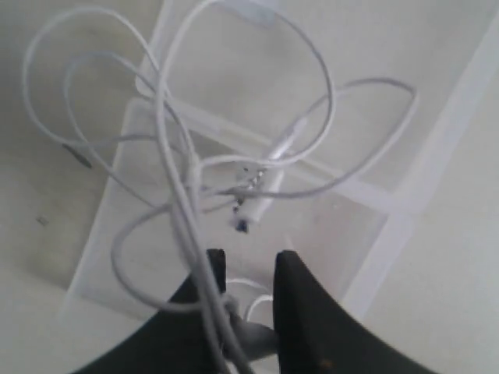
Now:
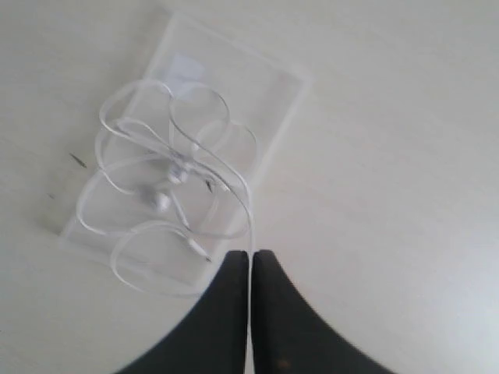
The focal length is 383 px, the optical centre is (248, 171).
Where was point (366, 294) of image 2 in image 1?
out of view
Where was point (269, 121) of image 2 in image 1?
[446, 67]
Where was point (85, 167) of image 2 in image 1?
[91, 167]
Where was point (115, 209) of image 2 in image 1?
[149, 240]
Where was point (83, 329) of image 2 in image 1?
out of view
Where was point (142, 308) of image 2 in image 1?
out of view
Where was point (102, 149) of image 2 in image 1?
[119, 134]
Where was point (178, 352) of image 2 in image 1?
on the gripper
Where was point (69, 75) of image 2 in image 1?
out of view
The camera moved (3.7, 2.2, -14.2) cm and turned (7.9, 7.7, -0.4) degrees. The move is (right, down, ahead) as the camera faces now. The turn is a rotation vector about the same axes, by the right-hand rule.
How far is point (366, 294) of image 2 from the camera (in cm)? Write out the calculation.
In image 1: out of view, so can't triangulate
Depth by eye ≈ 32.2 cm
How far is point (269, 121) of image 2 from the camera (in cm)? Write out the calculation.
In image 1: (446, 67)
Lens distortion: small
Without the rotation = (446, 67) rotated by (-7.9, -7.7, 0.4) degrees = (381, 127)
Disparity in x = 381 - 269 = 112 px
Pixels from centre = 381 - 248 = 133 px
Depth = (focal length · move right - pixels from centre · move ahead) / disparity = (383 · 3.7 - 133 · (-14.2)) / 112 = (1417.1 - (-1888.6)) / 112 = 3305.7 / 112 = 29.5 cm
